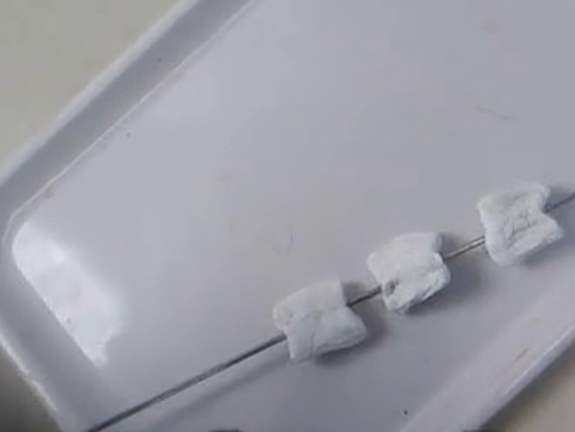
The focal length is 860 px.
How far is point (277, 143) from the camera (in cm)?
32.3
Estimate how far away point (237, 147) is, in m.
0.326
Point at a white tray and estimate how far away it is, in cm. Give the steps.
Location: (410, 49)
Endpoints: (179, 6), (528, 380)
Span in the image = sqrt((528 - 179)^2 + (380 - 6)^2) = 512 px
Physical span: about 19.3 cm
Depth = focal length * physical span / span in the image = 860 * 19.3 / 512 = 32.4 cm
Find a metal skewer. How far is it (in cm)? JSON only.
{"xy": [206, 375], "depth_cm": 31.2}
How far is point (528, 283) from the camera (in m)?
0.294
